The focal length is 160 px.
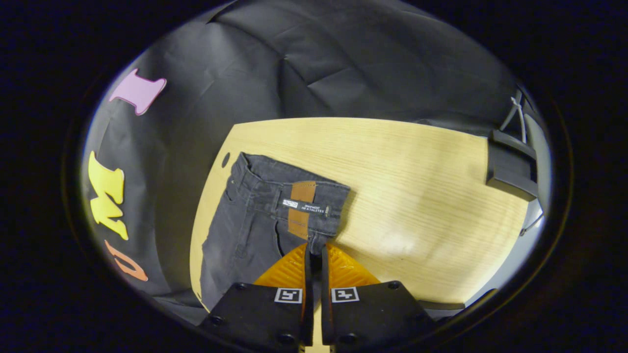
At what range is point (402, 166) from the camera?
0.129m

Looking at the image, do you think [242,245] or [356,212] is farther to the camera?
[242,245]

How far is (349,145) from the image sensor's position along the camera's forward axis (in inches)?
6.84

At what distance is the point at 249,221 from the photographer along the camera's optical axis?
0.676 ft

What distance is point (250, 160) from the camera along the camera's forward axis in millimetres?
276

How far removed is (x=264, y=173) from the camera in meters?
0.231

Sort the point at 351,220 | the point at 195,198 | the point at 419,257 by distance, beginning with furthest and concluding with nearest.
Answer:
1. the point at 195,198
2. the point at 351,220
3. the point at 419,257

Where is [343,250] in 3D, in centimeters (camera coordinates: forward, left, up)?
(13.5, -2.7, -7.5)

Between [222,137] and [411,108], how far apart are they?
88.9 cm

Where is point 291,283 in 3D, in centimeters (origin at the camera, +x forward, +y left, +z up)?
(7.2, 1.4, -6.7)

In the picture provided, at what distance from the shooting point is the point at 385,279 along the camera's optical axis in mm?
99

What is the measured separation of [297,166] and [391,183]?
0.120 meters

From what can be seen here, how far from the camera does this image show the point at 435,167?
0.356 feet

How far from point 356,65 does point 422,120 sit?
486mm

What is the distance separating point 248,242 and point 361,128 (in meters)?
0.231

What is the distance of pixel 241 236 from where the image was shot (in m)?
0.211

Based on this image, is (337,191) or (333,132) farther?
(333,132)

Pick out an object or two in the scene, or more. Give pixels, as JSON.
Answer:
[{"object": "block-shaped fixture", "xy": [510, 168]}]
